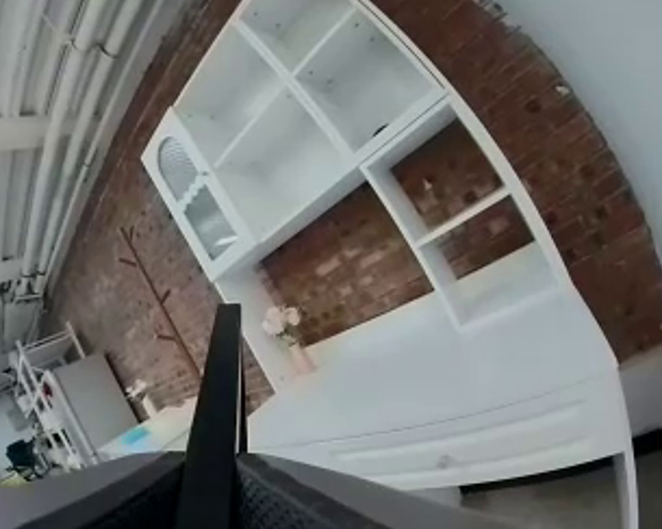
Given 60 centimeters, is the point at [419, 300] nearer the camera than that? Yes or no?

no

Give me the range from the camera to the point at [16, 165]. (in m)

1.682 meters

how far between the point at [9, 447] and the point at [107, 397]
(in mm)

3002 millimeters

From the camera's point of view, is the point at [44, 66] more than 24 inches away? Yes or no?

yes

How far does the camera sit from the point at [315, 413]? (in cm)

83.0 centimeters

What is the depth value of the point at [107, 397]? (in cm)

228.8 centimeters

